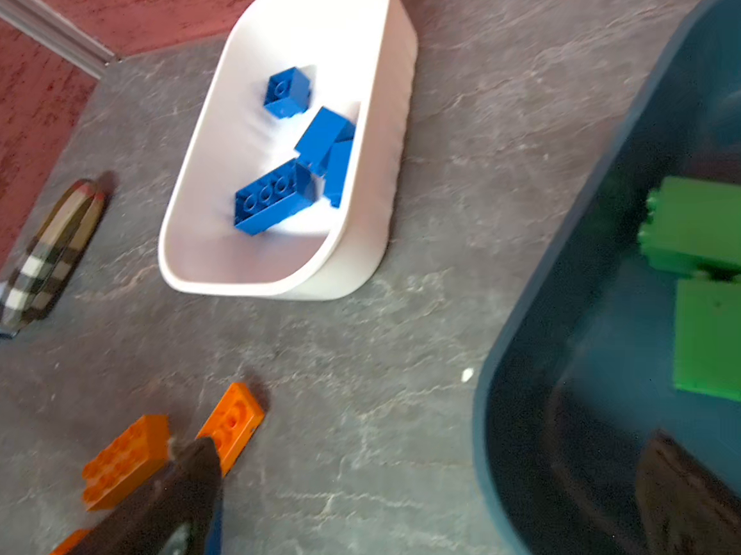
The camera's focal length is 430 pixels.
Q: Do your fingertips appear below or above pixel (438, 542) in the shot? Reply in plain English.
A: The fingertips appear above pixel (438, 542) in the shot.
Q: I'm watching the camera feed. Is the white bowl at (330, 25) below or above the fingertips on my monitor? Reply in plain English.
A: The white bowl at (330, 25) appears above the fingertips in the image.
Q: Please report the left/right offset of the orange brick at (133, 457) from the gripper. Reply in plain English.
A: Compared with the fingertips, the orange brick at (133, 457) sits off to the side by 20.0 cm to the left.
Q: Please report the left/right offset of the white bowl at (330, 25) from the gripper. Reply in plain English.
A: Compared with the fingertips, the white bowl at (330, 25) sits off to the side by 7.6 cm to the left.
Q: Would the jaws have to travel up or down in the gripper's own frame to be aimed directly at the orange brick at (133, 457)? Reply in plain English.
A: In the tool frame, the vertical direction toward the orange brick at (133, 457) is down.
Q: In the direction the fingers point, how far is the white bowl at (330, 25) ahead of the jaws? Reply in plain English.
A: Along where the gripper points, the separation between its tips and the white bowl at (330, 25) is 34.9 cm.
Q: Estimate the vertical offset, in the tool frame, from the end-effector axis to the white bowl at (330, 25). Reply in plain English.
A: In the gripper's frame, the vertical correction needed to align with the white bowl at (330, 25) is 5.8 cm up.
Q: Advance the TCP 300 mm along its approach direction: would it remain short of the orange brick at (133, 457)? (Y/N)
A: N
